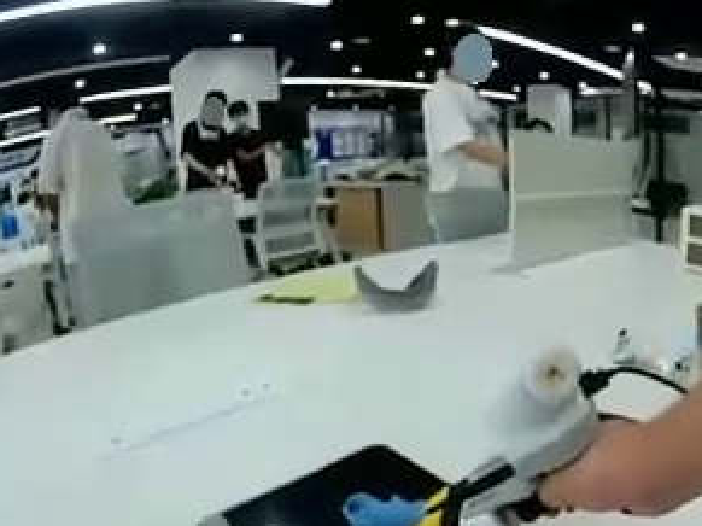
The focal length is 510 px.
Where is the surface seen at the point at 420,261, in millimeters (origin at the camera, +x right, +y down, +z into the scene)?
(197, -6, 1446)

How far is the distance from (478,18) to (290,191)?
3488 millimetres

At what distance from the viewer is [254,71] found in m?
6.11

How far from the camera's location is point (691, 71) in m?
5.23

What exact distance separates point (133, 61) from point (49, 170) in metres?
4.23

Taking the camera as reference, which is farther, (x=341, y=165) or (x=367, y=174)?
(x=341, y=165)

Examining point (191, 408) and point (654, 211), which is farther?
point (654, 211)

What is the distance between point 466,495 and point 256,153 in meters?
4.16

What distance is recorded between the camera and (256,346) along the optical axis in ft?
2.94

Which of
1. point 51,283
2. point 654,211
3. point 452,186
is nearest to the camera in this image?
point 452,186

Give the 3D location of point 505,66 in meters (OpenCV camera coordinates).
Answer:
(1.852, -2.509, 5.850)

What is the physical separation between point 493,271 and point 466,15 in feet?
16.22

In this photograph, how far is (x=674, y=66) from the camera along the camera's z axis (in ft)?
17.46

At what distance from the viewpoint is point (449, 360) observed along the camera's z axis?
777 mm

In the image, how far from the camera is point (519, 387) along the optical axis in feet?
0.99

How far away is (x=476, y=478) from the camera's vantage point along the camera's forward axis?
0.37m

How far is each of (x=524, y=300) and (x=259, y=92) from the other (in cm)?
577.4

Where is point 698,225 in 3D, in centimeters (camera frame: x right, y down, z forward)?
(101.5, -16.7, 127.0)

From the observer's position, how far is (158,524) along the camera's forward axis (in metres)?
0.43

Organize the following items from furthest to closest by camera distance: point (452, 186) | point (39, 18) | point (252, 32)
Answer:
point (252, 32) > point (39, 18) > point (452, 186)

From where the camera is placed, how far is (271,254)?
3.38 metres

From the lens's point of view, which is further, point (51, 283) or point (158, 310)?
point (51, 283)

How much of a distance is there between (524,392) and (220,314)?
35.11 inches
